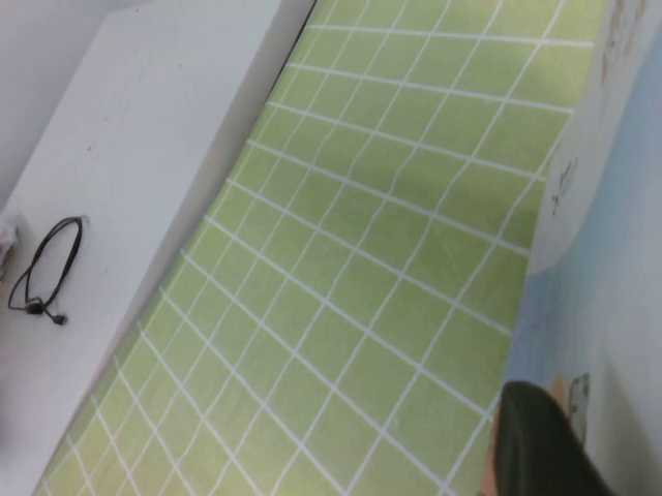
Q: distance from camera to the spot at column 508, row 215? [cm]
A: 34.2cm
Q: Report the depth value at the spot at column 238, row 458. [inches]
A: 16.1in
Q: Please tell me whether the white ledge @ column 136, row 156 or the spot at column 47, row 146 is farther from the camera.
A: The spot at column 47, row 146
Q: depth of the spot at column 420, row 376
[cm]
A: 33.4cm
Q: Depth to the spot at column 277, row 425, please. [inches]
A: 15.5in
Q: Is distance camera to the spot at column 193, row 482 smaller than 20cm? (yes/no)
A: No
